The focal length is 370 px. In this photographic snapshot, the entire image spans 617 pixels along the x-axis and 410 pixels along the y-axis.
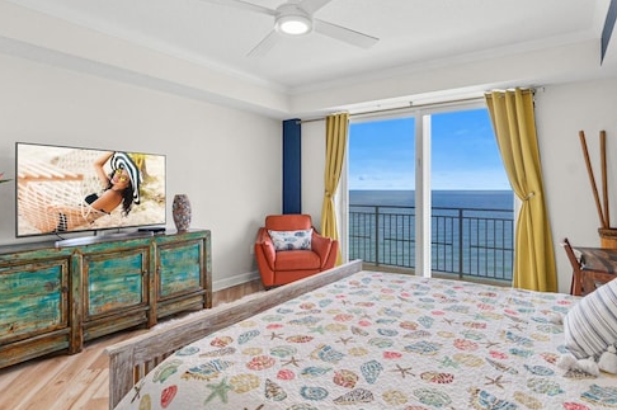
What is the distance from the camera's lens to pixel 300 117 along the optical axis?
207 inches

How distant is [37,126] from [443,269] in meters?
4.85

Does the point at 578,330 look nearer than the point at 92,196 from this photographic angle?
Yes

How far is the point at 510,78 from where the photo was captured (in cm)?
340

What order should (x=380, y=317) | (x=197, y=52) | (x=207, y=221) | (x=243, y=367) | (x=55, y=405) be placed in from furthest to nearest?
(x=207, y=221), (x=197, y=52), (x=55, y=405), (x=380, y=317), (x=243, y=367)

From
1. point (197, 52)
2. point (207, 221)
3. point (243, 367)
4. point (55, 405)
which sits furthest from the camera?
point (207, 221)

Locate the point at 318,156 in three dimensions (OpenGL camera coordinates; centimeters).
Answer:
(15, 69, -525)

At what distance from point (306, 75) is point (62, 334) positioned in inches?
133

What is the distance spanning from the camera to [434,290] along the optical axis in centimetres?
225

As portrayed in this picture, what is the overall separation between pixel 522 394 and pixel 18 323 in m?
3.03

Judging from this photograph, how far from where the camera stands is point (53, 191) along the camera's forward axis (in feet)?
10.1

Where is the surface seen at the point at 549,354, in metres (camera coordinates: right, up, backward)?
(0.90, -0.55, -1.36)

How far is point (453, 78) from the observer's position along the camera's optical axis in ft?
12.1

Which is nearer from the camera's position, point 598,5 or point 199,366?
point 199,366

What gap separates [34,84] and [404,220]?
15.1 feet

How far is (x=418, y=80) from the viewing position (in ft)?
12.9

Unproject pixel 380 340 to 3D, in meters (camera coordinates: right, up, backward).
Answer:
(0.30, -0.56, -1.55)

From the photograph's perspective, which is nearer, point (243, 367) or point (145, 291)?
point (243, 367)

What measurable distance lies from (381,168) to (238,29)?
270 centimetres

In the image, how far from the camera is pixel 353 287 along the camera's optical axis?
7.78 feet

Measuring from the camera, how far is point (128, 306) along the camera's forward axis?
3.28 meters

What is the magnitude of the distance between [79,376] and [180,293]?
45.3 inches

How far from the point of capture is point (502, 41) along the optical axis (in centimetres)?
323
